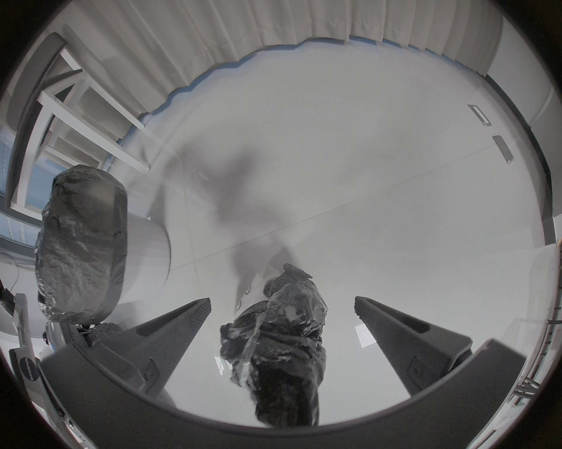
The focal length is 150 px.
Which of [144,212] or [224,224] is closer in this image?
[224,224]

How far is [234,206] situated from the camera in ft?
0.921

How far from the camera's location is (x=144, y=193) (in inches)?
14.08

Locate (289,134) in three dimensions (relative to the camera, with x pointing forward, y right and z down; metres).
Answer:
(0.299, 0.019, -0.195)

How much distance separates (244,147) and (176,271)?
310mm

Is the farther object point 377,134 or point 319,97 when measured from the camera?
point 319,97

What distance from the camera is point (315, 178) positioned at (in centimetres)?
26.3

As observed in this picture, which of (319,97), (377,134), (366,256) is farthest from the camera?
(319,97)

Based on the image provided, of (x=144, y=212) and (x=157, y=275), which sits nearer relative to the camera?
(x=157, y=275)

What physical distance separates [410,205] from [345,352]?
0.273 m

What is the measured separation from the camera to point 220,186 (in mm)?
300

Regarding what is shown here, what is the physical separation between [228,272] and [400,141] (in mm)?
442

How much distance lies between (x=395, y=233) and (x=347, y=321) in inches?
6.40

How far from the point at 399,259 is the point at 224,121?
51.3 centimetres

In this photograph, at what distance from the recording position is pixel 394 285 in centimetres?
19.6

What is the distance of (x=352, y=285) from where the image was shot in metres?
0.211

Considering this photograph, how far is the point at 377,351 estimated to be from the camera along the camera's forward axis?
0.173 meters

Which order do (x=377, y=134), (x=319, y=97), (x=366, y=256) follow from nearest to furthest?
(x=366, y=256) → (x=377, y=134) → (x=319, y=97)

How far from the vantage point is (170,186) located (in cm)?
33.6

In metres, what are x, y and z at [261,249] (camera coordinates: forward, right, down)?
(0.252, -0.033, 0.042)

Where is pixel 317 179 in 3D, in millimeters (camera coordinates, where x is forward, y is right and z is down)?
(262, 65, -82)

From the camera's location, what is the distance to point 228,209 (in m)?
0.282

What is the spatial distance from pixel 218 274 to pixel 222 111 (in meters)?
0.450
